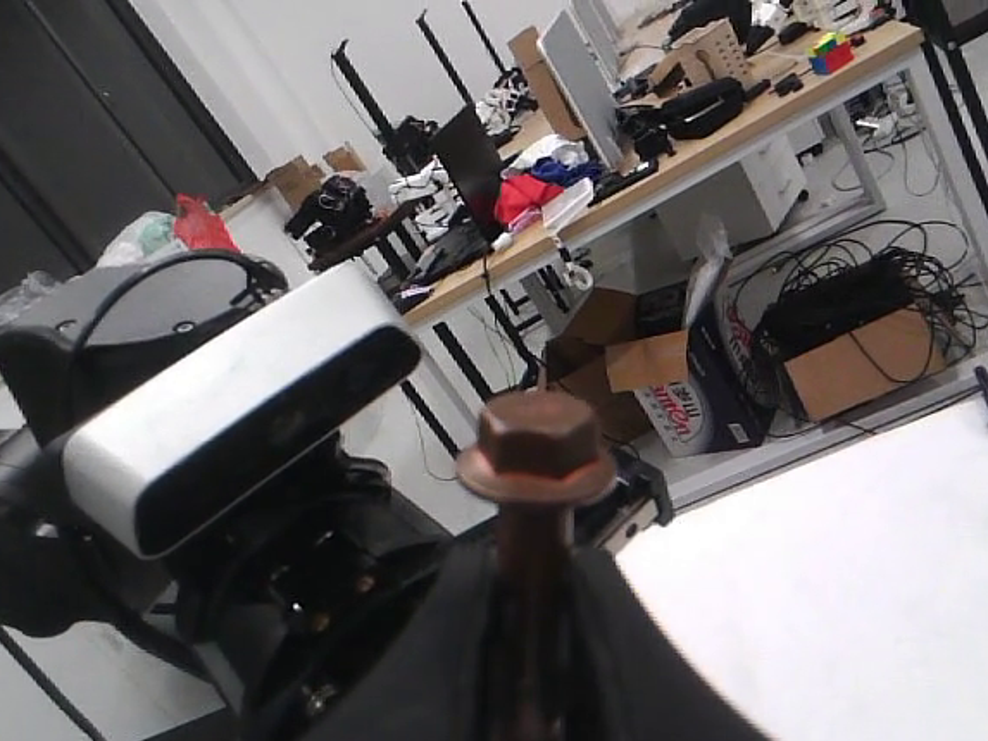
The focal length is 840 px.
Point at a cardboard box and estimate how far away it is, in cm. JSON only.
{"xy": [542, 81], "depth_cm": 195.9}
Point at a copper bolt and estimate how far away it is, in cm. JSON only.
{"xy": [538, 464], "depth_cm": 10.1}
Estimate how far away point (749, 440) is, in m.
2.09
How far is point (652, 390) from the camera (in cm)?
212.6
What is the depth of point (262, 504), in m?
0.19
